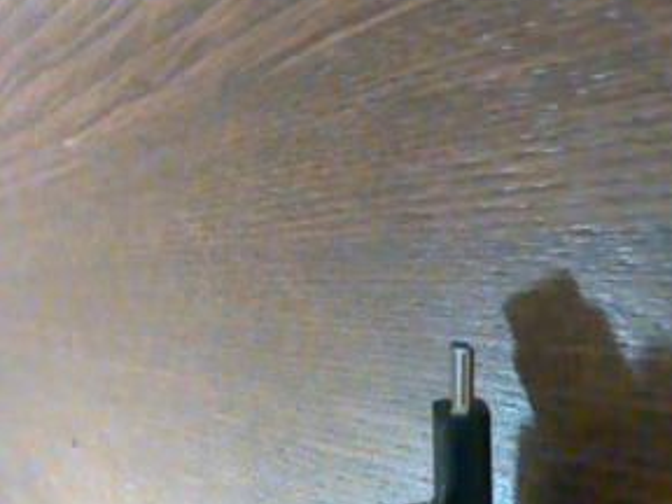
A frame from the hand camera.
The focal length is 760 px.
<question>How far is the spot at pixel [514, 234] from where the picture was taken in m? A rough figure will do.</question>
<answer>0.08</answer>
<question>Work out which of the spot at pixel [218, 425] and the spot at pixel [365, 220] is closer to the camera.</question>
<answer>spot at pixel [365, 220]</answer>
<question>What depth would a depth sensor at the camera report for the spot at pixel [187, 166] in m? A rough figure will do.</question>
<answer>0.15</answer>
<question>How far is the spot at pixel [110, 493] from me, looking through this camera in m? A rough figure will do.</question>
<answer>0.27</answer>
